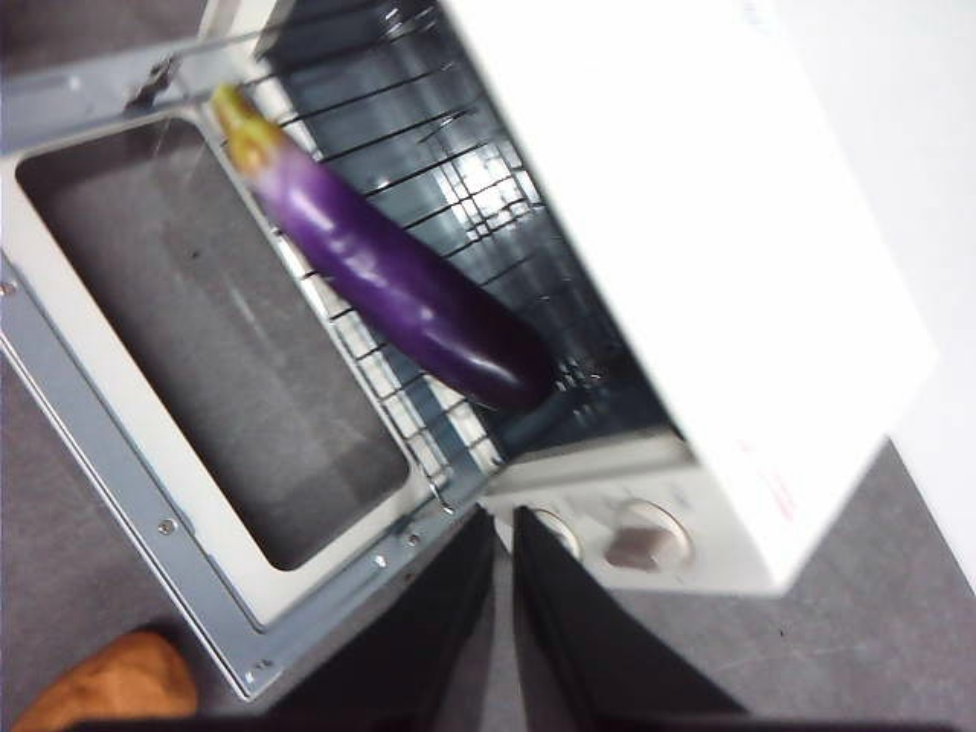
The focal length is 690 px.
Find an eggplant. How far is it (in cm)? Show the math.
Location: (389, 282)
Opposite edges: (227, 141), (541, 402)
Span in pixels = √((541 − 227)² + (402 − 141)²) = 408 px
Real span ≈ 18.2 cm
Depth = focal length × real span ÷ span in pixels = 690 × 18.2 ÷ 408 = 30.8 cm
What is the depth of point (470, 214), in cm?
43.3
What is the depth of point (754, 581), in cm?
28.3
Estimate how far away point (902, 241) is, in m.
0.629
